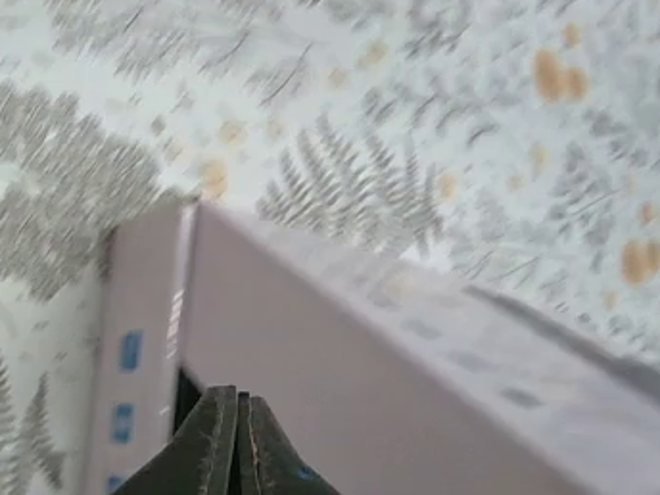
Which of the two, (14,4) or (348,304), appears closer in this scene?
(348,304)

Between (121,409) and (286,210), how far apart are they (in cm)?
15.4

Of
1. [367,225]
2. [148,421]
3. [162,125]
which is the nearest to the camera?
[148,421]

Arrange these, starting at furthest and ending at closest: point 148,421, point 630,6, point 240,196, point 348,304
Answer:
point 630,6, point 240,196, point 148,421, point 348,304

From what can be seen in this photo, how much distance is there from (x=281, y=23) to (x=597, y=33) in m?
0.353

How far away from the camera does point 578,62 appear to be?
0.641 m

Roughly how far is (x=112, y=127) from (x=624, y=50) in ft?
1.688

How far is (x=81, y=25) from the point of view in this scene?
334mm

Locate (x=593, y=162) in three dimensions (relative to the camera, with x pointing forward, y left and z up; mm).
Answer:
(640, -210, 67)

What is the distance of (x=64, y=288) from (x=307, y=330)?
0.440 feet

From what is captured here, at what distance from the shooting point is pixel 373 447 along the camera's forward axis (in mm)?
200

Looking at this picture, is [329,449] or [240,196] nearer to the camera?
[329,449]

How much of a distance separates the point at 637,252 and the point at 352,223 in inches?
13.67

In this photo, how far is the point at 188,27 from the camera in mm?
375

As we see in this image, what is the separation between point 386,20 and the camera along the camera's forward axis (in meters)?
0.480

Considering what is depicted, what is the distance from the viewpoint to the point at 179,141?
0.363 metres

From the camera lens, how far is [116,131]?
0.339 m

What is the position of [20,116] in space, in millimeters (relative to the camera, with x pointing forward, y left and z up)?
(308, 130, 55)

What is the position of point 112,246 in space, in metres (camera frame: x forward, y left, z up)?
(0.329, 0.097, 0.001)

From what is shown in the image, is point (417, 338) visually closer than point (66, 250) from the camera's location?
Yes

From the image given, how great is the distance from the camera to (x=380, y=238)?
0.454 metres

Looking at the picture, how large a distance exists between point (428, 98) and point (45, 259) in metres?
0.283

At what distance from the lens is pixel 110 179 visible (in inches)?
13.15
